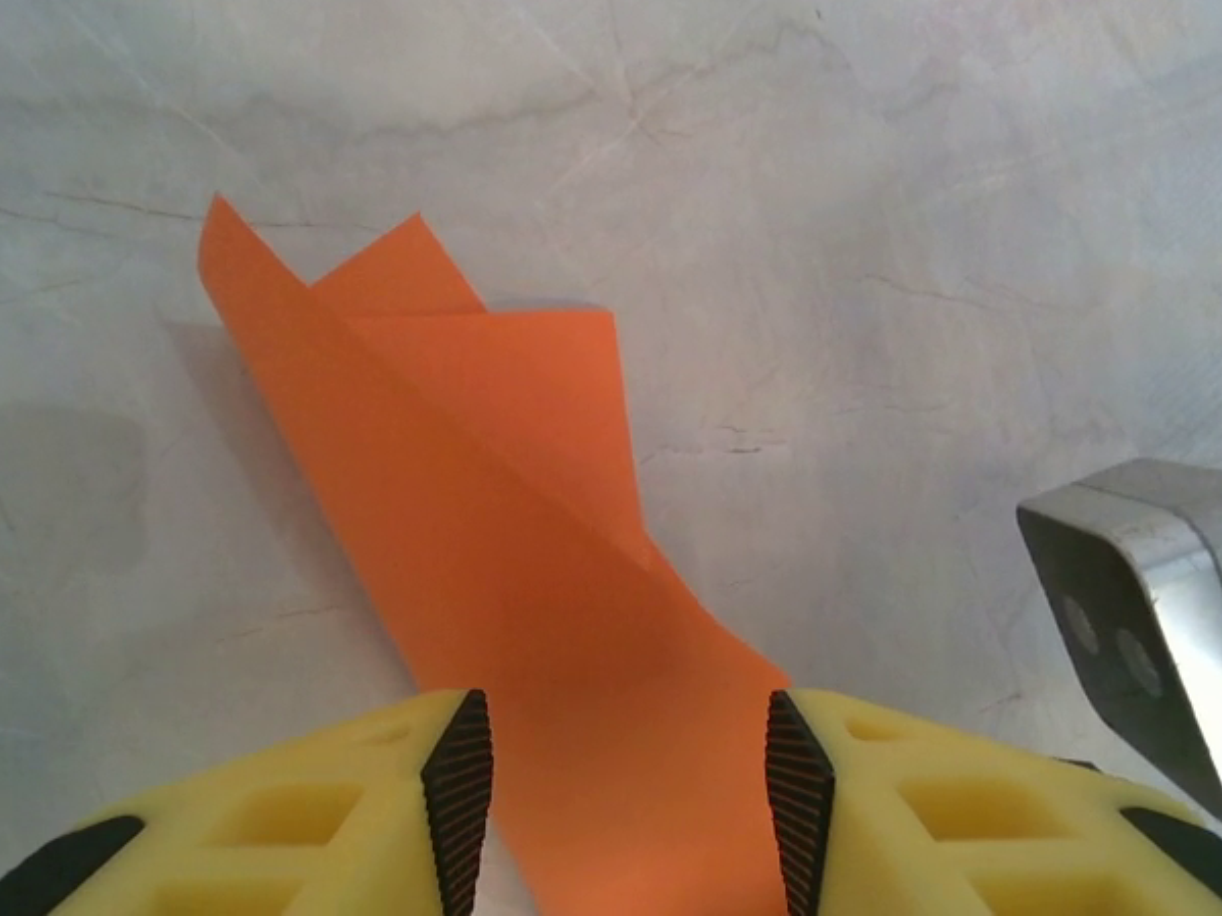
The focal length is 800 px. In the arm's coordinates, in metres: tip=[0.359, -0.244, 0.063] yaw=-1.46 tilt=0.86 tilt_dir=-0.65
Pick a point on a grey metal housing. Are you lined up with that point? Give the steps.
Grey metal housing: pixel (1163, 588)
Going straight down, the gripper lands at: (460, 681)
Error right in the image ≈ 0.054 m
Error up in the image ≈ 0.015 m
Image right, in the arm's axes = (cos(yaw), sin(yaw)) = (cos(-1.46), sin(-1.46)) = (0.111, -0.994)
Image up, in the arm's axes = (-sin(yaw), cos(yaw)) = (0.994, 0.111)
Move = error right · image right + error up · image up = 0.054 · (0.111, -0.994) + 0.015 · (0.994, 0.111) = (0.021, -0.052) m
Target = tip + move = (0.359, -0.244) + (0.021, -0.052) = (0.380, -0.296) m
Length of the move = √(0.021² + (-0.052)²) = 0.056 m
Lined up (within 0.02 m)? 0.056 ≥ 0.02, so no
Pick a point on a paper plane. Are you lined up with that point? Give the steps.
Paper plane: pixel (490, 488)
Going straight down, the gripper lands at: (460, 681)
Error right in the image ≈ 0.004 m
Error up in the image ≈ 0.030 m
Image right, in the arm's axes = (cos(yaw), sin(yaw)) = (cos(-1.46), sin(-1.46)) = (0.111, -0.994)
Image up, in the arm's axes = (-sin(yaw), cos(yaw)) = (0.994, 0.111)
Move = error right · image right + error up · image up = 0.004 · (0.111, -0.994) + 0.030 · (0.994, 0.111) = (0.030, -0.001) m
Target = tip + move = (0.359, -0.244) + (0.030, -0.001) = (0.389, -0.245) m
Length of the move = √(0.030² + (-0.001)²) = 0.030 m
Lined up (within 0.02 m)? 0.030 ≥ 0.02, so no
